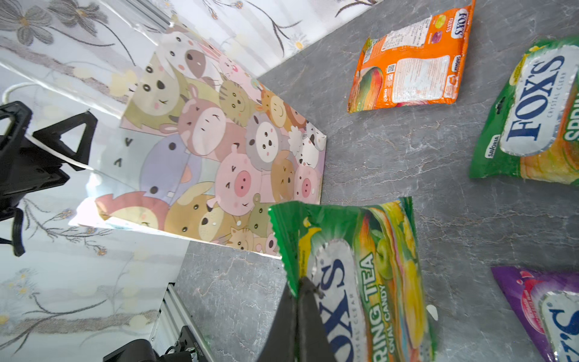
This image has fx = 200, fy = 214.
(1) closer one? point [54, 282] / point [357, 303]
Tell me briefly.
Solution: That's point [357, 303].
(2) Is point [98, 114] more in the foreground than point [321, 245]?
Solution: no
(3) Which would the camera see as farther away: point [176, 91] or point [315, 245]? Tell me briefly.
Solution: Point [176, 91], I'd say.
